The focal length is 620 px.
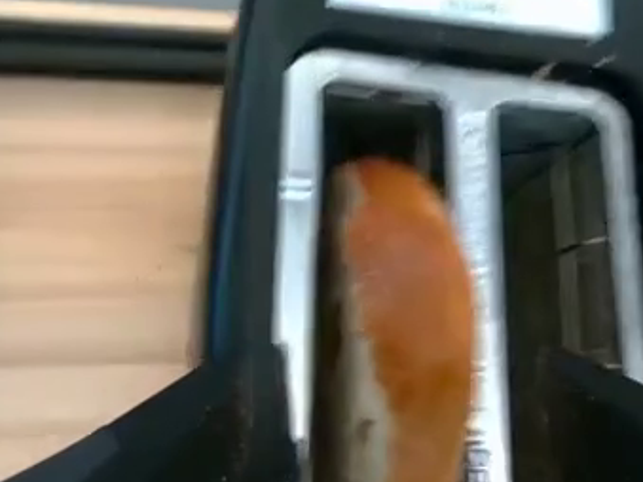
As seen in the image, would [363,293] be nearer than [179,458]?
No

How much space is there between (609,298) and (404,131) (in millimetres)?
68

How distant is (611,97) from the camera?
17.0cm

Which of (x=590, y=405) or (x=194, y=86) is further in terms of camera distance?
(x=194, y=86)

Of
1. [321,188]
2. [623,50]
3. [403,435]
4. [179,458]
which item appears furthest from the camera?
[623,50]

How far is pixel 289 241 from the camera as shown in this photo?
0.141 meters

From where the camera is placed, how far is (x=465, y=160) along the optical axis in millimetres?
154

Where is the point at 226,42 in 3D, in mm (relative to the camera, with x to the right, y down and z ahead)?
(-47, -99, 314)

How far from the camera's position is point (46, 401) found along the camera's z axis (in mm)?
271

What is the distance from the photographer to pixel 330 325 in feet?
0.453

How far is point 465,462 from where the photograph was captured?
5.29 inches

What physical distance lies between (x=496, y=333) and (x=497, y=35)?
0.080m

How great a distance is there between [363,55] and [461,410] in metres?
0.090

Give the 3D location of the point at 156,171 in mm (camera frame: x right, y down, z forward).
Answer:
(-80, -34, 306)

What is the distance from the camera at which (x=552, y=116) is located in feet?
0.532

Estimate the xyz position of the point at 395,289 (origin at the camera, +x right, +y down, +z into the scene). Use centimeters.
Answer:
(1.6, 1.0, 13.1)

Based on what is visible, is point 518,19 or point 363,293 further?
point 518,19

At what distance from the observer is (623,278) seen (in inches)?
6.02

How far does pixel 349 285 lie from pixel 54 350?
0.634ft

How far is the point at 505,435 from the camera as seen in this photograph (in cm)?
13.9

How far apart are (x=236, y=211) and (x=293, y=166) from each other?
0.017 meters

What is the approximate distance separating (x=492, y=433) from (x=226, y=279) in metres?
0.070

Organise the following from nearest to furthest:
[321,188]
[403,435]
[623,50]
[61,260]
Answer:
1. [403,435]
2. [321,188]
3. [623,50]
4. [61,260]
